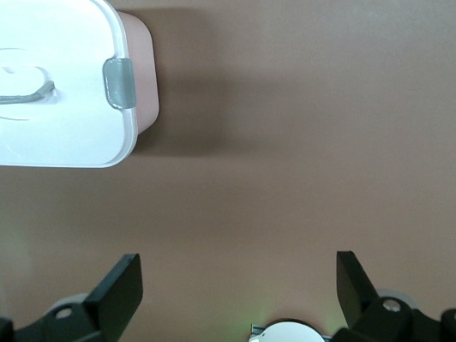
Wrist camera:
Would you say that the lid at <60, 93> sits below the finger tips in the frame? No.
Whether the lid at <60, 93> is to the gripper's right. No.
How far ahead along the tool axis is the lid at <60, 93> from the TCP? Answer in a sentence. The approach-axis offset between the TCP and the lid at <60, 93> is 29.5cm.
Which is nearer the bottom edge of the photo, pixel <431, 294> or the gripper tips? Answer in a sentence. Pixel <431, 294> is nearer the bottom of the photo than the gripper tips.
